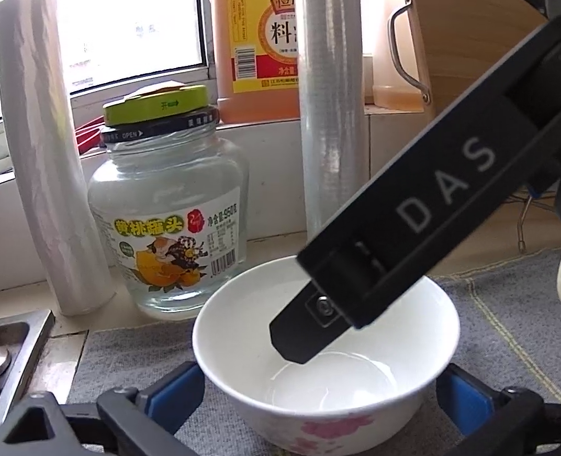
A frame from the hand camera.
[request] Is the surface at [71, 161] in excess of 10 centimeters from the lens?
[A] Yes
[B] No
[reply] A
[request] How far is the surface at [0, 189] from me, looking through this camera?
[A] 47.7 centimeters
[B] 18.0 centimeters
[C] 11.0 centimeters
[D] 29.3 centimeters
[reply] D
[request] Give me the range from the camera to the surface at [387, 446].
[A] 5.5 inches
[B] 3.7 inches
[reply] A
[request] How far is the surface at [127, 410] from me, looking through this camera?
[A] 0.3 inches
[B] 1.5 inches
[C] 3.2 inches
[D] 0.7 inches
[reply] C
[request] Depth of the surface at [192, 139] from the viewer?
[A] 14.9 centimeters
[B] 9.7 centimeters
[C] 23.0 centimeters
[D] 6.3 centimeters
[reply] C
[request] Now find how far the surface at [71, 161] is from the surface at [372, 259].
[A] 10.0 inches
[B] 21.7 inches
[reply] A
